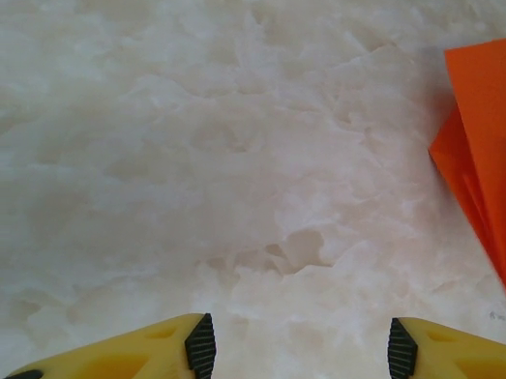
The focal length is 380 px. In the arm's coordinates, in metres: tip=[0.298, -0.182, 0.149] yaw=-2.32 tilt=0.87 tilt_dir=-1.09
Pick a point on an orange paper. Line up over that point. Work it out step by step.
Orange paper: pixel (500, 156)
Going straight down, the gripper lands at: (211, 334)
Offset right in the image ~ 0.177 m
Offset up in the image ~ 0.117 m
Image right, in the arm's axes = (cos(yaw), sin(yaw)) = (cos(-2.32), sin(-2.32)) = (-0.681, -0.732)
Image up, in the arm's axes = (-sin(yaw), cos(yaw)) = (0.732, -0.681)
Move = offset right * image right + offset up * image up = 0.177 * (-0.681, -0.732) + 0.117 * (0.732, -0.681) = (-0.035, -0.209) m
Goal = tip + move = (0.298, -0.182) + (-0.035, -0.209) = (0.263, -0.391) m
Distance to move = sqrt((-0.035)**2 + (-0.209)**2) = 0.212 m
Lined up already (within 0.02 m)? 0.212 >= 0.02, so no
